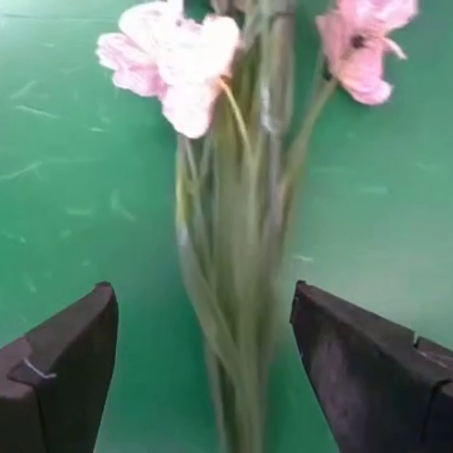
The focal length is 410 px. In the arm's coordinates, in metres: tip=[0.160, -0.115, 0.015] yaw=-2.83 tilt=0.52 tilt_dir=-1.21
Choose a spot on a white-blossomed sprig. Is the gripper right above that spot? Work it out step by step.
White-blossomed sprig: at (237, 252)
Where the gripper would land: (204, 300)
Gap right in the image ≈ 0.012 m
Gap up in the image ≈ 0.016 m
Image right, in the arm's axes = (cos(yaw), sin(yaw)) = (cos(-2.83), sin(-2.83)) = (-0.952, -0.307)
Image up, in the arm's axes = (-sin(yaw), cos(yaw)) = (0.307, -0.952)
Move = gap right × image right + gap up × image up = 0.012 × (-0.952, -0.307) + 0.016 × (0.307, -0.952) = (-0.007, -0.019) m
Target = tip + move = (0.160, -0.115) + (-0.007, -0.019) = (0.153, -0.134) m
Length of the move = √((-0.007)² + (-0.019)²) = 0.02025 m
Lined up (within 0.02 m)? 0.02025 ≥ 0.02, so no
